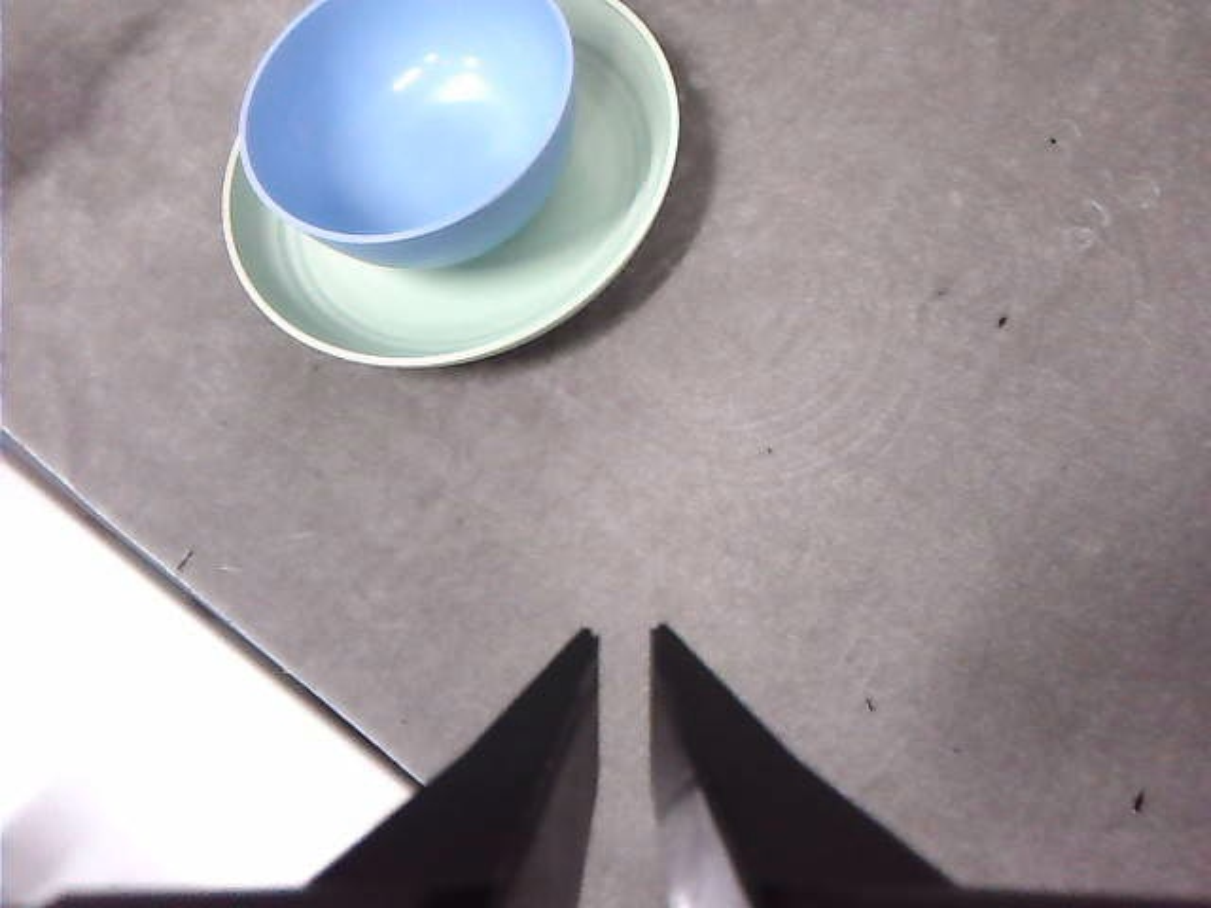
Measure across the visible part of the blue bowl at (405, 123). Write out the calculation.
Real span: about 13.1 cm
Edges: (241, 133), (570, 133)
Apparent span = 570 - 241 = 329 px
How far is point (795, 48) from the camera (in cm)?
37.5
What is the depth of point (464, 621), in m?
0.315
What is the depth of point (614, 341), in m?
0.343
